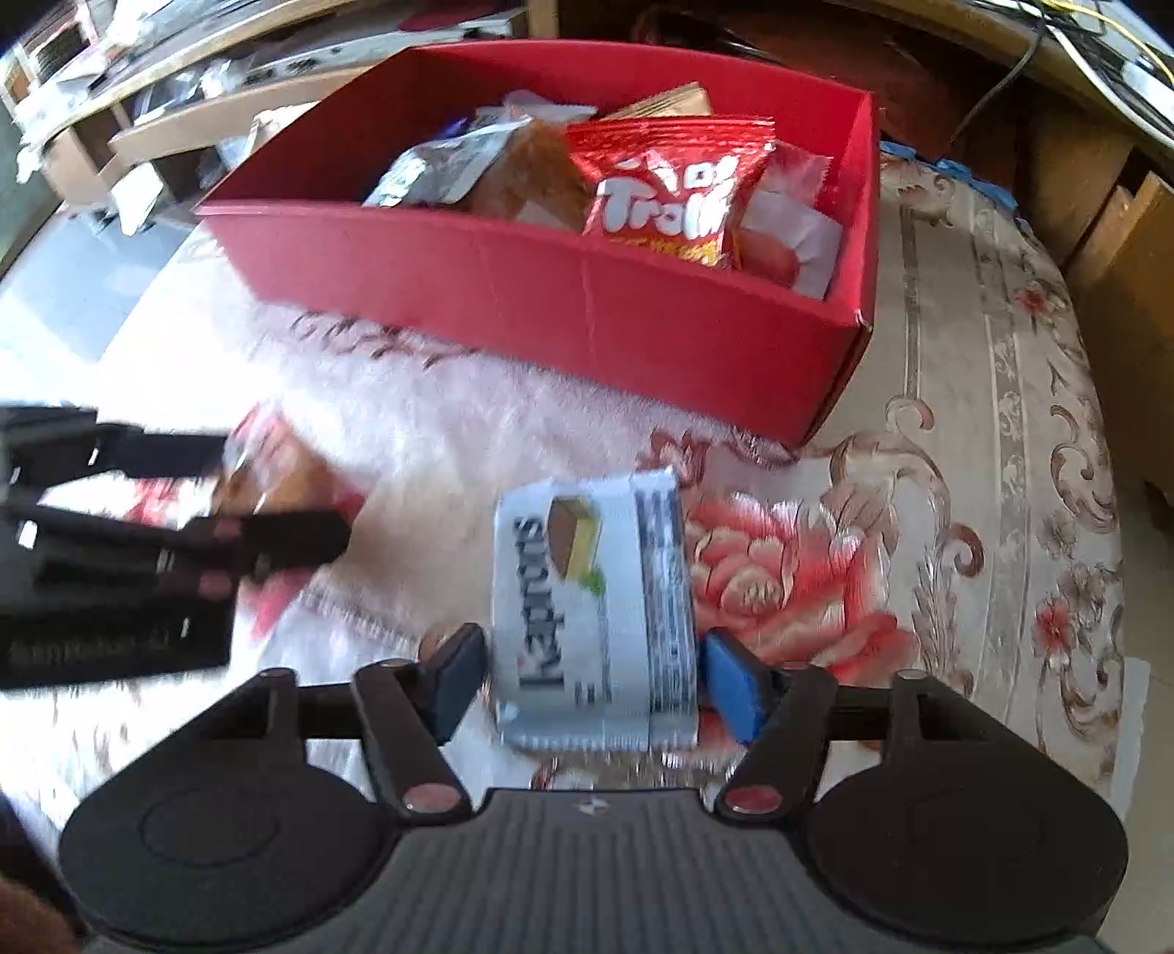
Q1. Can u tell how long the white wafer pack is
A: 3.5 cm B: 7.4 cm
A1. B: 7.4 cm

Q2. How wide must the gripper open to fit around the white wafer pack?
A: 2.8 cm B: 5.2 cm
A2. B: 5.2 cm

